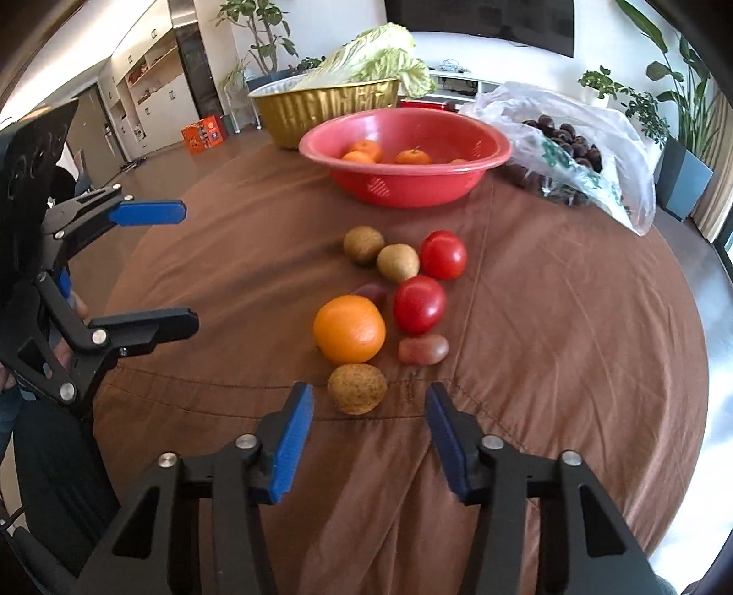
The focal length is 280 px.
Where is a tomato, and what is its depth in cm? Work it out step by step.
Pixel: (421, 298)
Opposite edges: (412, 334), (426, 276)
Size in the image = sqrt((426 - 412)^2 + (334 - 276)^2) = 60 px
True size: about 3.2 cm
Distance from the camera = focal length * true size / size in the image = 280 * 3.2 / 60 = 14.9 cm
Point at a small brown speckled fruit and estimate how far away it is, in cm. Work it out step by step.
Pixel: (357, 387)
Opposite edges: (327, 389), (386, 389)
Size in the image = 386 - 327 = 59 px
True size: about 2.7 cm
Distance from the camera = focal length * true size / size in the image = 280 * 2.7 / 59 = 12.8 cm
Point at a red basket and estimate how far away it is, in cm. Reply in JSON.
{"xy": [446, 135], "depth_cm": 26.0}
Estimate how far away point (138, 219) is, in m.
0.139
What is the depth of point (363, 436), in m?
0.126
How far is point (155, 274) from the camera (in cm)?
22.2
